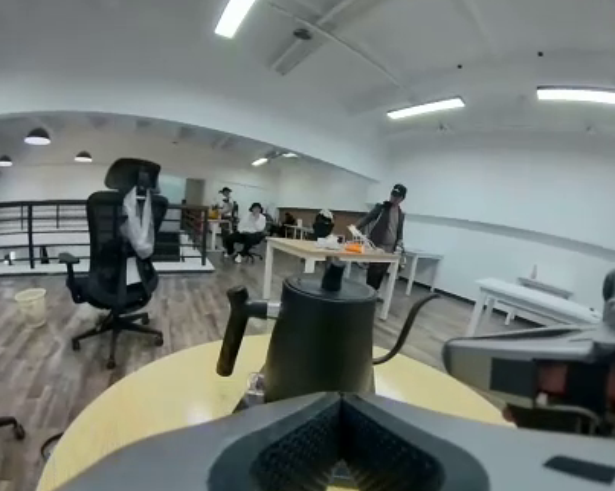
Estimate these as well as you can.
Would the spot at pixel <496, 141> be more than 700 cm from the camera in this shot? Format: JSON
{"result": false}
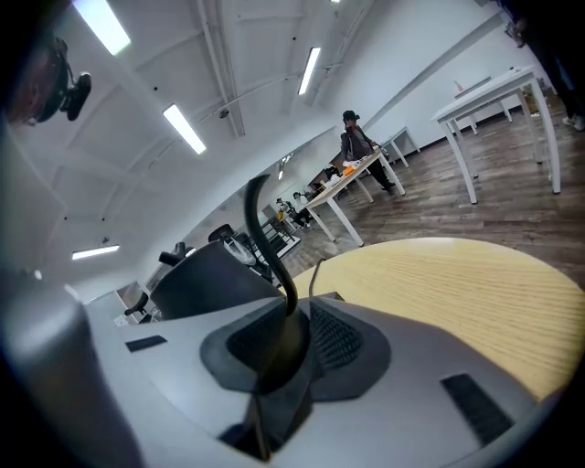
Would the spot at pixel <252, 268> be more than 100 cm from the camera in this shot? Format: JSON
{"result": true}
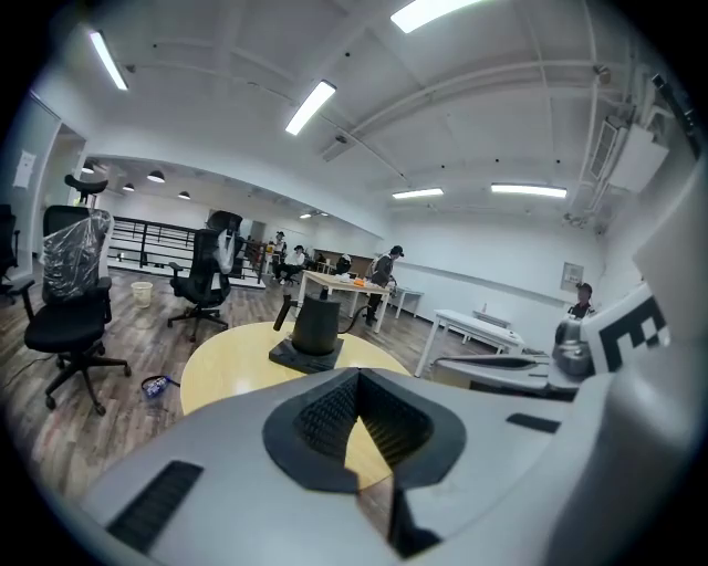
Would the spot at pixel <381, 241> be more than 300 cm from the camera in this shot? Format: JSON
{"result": true}
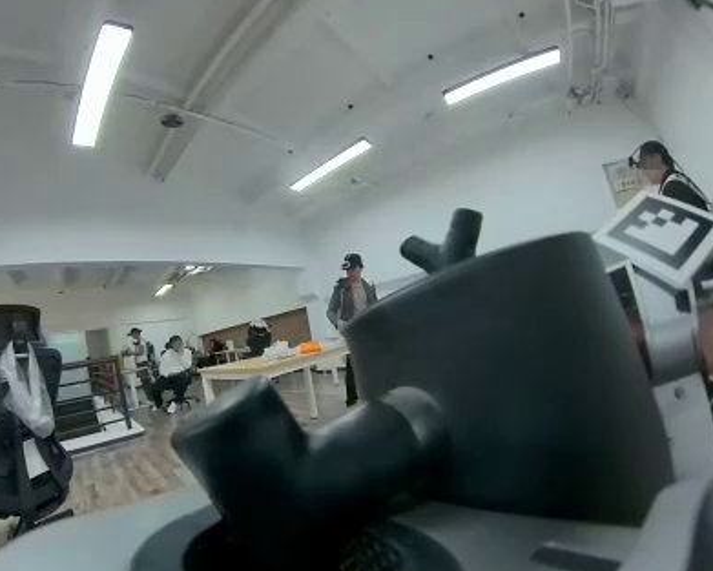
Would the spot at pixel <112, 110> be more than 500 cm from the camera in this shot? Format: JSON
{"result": false}
